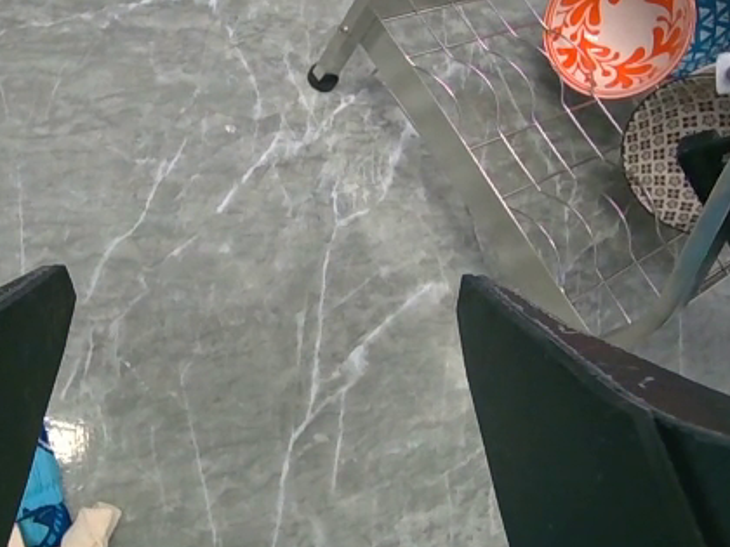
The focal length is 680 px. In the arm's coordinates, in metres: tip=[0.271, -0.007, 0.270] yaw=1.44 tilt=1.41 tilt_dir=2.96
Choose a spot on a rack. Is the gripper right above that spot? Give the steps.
Rack: at (501, 169)
Where the gripper would land: (135, 466)
Offset right in the image ~ 0.260 m
Offset up in the image ~ 0.239 m
Image right, in the arm's axes = (cos(yaw), sin(yaw)) = (cos(1.44), sin(1.44)) = (0.130, 0.991)
Image up, in the arm's axes = (-sin(yaw), cos(yaw)) = (-0.991, 0.130)
Move = offset right * image right + offset up * image up = 0.260 * (0.130, 0.991) + 0.239 * (-0.991, 0.130) = (-0.203, 0.289) m
Goal = tip + move = (0.271, -0.007) + (-0.203, 0.289) = (0.068, 0.282) m
Distance to move = sqrt((-0.203)**2 + 0.289**2) = 0.353 m
Lined up (within 0.02 m)? 0.353 >= 0.02, so no
